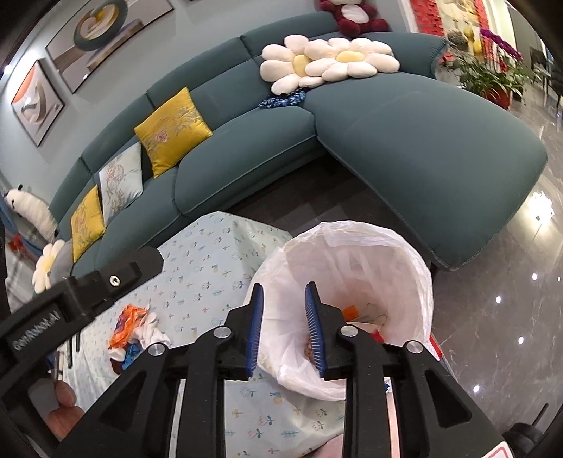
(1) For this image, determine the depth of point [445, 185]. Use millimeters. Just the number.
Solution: 369
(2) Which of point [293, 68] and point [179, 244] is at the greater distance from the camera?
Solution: point [293, 68]
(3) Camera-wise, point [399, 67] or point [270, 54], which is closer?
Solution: point [399, 67]
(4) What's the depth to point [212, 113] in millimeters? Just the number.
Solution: 1095
